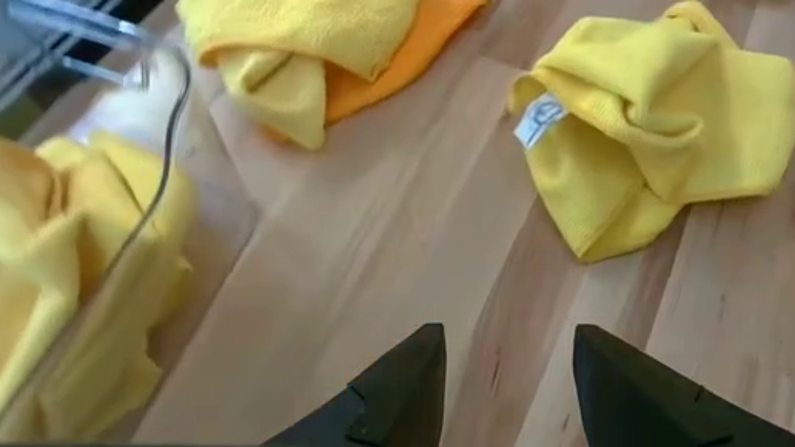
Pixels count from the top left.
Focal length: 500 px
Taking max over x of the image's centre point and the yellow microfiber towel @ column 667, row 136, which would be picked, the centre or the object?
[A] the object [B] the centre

[A] the object

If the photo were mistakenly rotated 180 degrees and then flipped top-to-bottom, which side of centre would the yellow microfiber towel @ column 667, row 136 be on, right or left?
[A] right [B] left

[B] left

